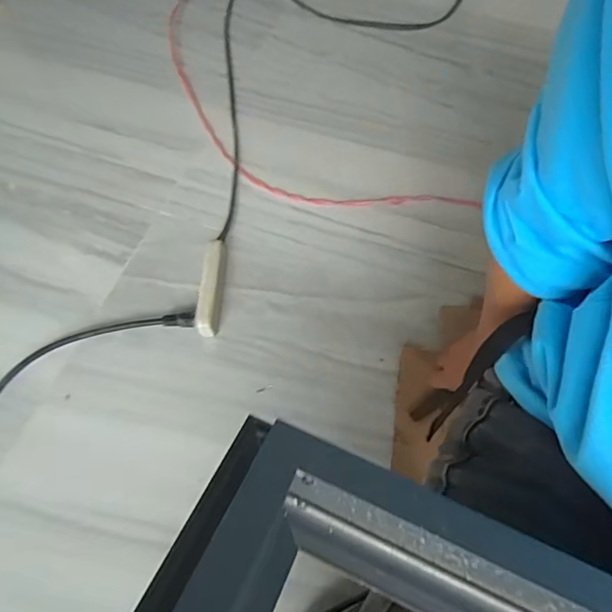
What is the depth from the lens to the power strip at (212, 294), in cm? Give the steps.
Opposite edges: (218, 239), (206, 337)
Actual size across the line of sight ≈ 14.4 cm
Size in the image = √((218 - 206)² + (337 - 239)²) = 99 px
Focal length ≈ 500 px
Depth = focal length × actual size / size in the image = 500 × 14.4 / 99 = 72.7 cm
